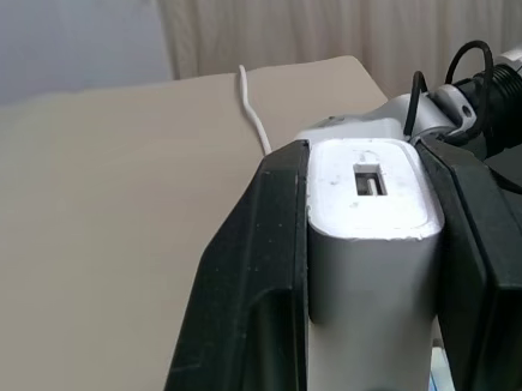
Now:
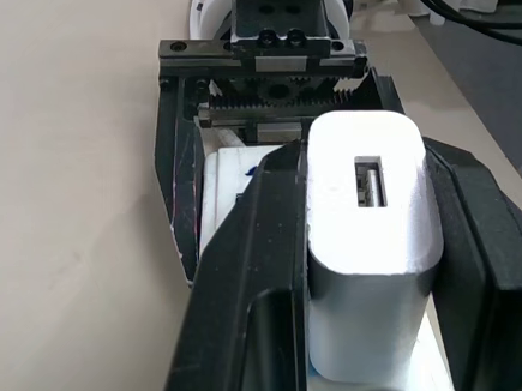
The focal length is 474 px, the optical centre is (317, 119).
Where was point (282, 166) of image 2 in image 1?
on the gripper
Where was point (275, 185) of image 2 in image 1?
on the gripper
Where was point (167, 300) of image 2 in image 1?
out of view
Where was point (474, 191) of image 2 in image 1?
on the gripper
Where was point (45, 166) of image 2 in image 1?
hidden
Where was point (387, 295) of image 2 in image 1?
on the gripper
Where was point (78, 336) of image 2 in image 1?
out of view
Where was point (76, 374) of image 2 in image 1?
out of view
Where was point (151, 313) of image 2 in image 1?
out of view
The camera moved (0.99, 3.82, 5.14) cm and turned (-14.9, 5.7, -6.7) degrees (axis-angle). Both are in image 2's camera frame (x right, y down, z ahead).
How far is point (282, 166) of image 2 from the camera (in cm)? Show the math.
Same point in image 1: it moves with the camera, so can't triangulate
Depth ~ 8.4 cm
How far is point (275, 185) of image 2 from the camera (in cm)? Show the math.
Same point in image 1: it moves with the camera, so can't triangulate
Depth ~ 7.7 cm
